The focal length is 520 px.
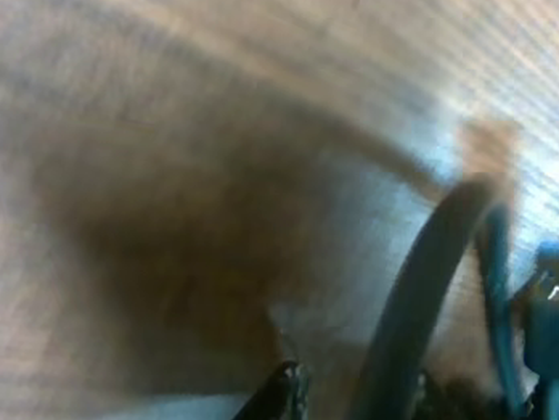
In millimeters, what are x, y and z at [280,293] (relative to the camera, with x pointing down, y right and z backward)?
(15, 0, -96)

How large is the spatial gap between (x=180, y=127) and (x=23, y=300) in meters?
0.032

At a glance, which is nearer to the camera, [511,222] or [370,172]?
[370,172]

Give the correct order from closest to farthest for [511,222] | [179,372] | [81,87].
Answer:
[81,87] → [179,372] → [511,222]

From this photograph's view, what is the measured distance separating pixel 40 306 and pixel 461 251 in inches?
3.14

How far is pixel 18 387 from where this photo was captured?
0.082m

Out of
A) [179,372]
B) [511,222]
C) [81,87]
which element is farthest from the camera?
[511,222]

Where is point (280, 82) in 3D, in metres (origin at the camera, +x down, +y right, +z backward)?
(-0.020, 0.000, -0.082)

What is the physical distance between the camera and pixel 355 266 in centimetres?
10.2

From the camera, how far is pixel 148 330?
87mm

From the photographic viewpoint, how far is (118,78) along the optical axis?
0.072 meters

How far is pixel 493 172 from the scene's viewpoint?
111 millimetres

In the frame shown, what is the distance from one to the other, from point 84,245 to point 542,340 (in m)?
0.097

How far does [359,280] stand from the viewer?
0.104 meters

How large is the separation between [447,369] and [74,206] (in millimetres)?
94

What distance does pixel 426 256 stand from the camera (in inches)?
4.06

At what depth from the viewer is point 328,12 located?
3.19 inches

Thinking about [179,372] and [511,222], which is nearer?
[179,372]

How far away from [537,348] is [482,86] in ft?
0.202

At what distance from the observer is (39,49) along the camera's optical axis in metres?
0.067

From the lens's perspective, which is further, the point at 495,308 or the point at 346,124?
the point at 495,308

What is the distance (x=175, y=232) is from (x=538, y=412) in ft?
0.317

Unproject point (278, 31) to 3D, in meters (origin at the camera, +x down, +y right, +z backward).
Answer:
(-0.027, 0.000, -0.079)
